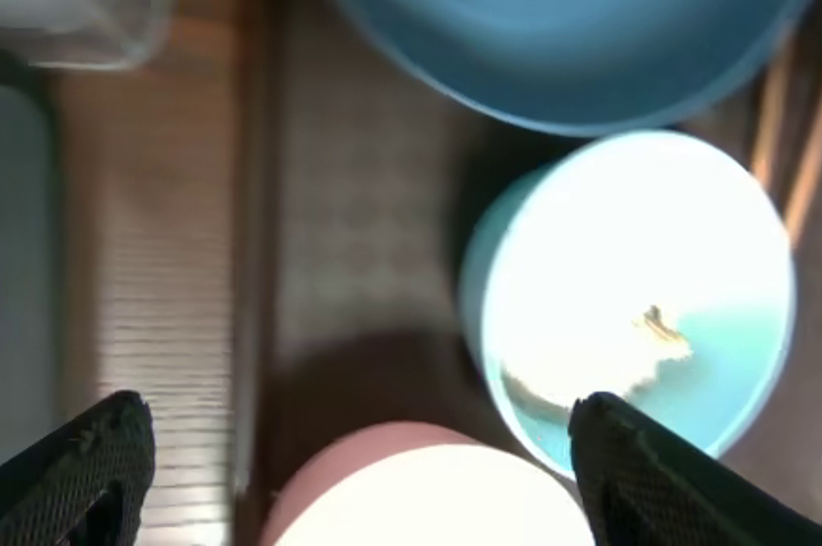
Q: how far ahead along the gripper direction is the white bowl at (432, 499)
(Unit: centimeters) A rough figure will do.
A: About 6 cm
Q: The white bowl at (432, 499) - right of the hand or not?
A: Yes
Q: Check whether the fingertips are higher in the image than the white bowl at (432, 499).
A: Yes
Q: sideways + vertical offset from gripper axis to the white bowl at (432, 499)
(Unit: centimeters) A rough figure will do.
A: Right by 2 cm; down by 9 cm
